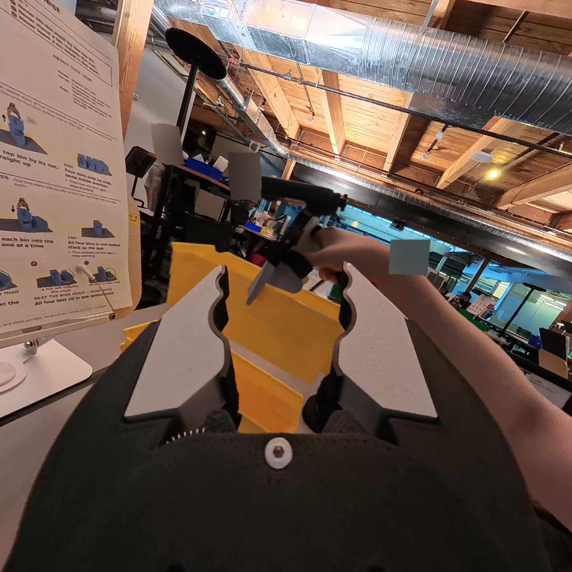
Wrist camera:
Input: How far from the camera would you say the stand at x=55, y=374 is, in m? Round it.
Output: 0.4 m
Input: What distance is the spot at x=152, y=75 from the camera at, in m? Round it.
Output: 4.2 m
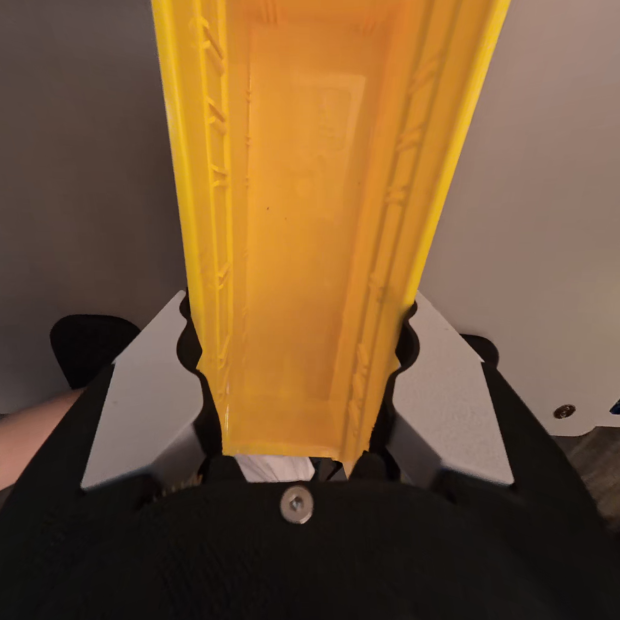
Input: How far from the camera would you say the pale bench at x=549, y=151 is, in m? Round it.
Output: 0.3 m
Input: What distance is the spot at x=593, y=382 from the camera at, in m? Round it.
Output: 0.5 m
